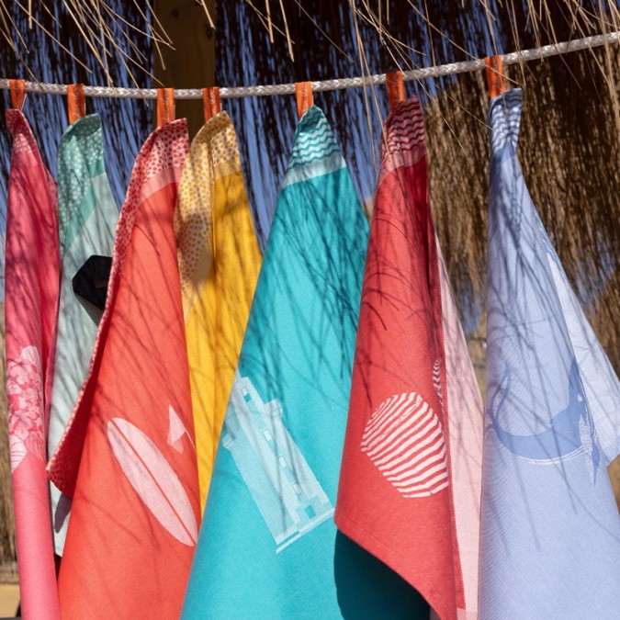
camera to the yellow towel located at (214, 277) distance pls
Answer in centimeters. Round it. 167 cm.
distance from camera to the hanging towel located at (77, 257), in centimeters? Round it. 168 cm.
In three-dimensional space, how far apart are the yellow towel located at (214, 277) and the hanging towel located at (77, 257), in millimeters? 188 mm.
